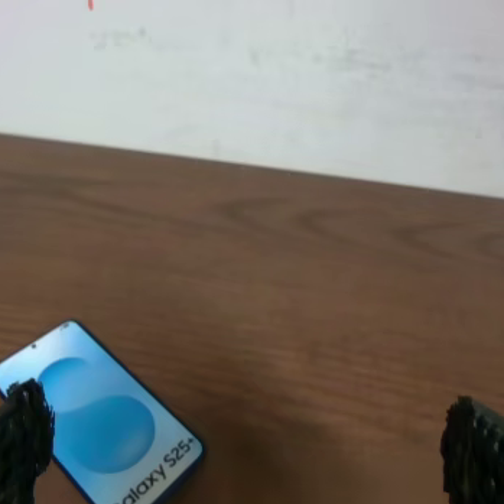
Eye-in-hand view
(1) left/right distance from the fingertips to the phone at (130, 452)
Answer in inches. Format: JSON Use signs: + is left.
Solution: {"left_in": 3.0}
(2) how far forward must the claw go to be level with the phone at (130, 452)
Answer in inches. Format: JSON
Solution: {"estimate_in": 5.8}
